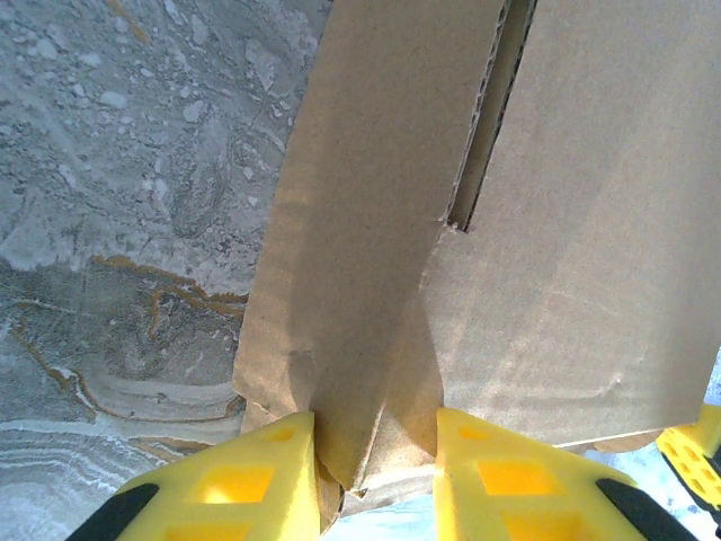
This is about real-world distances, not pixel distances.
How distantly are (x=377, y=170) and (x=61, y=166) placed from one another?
6.1 centimetres

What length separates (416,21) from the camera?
0.089m

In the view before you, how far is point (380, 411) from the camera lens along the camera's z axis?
3.29 inches

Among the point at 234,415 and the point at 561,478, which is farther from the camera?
the point at 234,415

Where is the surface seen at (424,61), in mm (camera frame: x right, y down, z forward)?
(12, -42, 88)

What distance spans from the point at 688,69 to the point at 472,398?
124 mm

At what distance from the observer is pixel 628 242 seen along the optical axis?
136 mm

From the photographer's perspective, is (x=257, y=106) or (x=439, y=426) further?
(x=257, y=106)

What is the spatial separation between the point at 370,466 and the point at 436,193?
5.4 centimetres

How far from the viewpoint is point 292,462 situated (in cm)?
7.0

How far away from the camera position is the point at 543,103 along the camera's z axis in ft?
0.307

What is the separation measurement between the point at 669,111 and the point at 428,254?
0.107 meters

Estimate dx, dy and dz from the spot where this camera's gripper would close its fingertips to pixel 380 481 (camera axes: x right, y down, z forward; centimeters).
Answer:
(0.1, 0.7, -0.6)

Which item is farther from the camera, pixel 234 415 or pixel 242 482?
pixel 234 415

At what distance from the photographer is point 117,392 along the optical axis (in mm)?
98

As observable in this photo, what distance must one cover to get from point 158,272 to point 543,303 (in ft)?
0.304

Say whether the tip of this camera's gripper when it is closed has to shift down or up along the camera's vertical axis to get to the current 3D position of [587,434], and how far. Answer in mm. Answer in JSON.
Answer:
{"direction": "down", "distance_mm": 21}

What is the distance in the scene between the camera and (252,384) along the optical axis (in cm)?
11.1

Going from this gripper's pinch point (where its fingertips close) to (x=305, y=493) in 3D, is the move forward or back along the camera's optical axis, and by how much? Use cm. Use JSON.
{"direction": "back", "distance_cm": 2.0}

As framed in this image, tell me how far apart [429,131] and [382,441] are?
60mm

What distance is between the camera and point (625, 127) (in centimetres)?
11.9

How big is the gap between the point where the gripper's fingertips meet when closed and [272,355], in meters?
0.032

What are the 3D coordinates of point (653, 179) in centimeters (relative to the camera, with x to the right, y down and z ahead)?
(9.1, -2.9, 13.8)

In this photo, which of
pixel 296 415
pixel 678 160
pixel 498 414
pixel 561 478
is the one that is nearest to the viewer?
pixel 561 478

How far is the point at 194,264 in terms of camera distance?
104 mm

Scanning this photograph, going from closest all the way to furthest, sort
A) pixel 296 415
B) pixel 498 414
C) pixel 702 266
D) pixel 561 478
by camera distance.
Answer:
pixel 561 478 → pixel 296 415 → pixel 498 414 → pixel 702 266

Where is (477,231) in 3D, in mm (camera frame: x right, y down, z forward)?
(22, -8, 89)
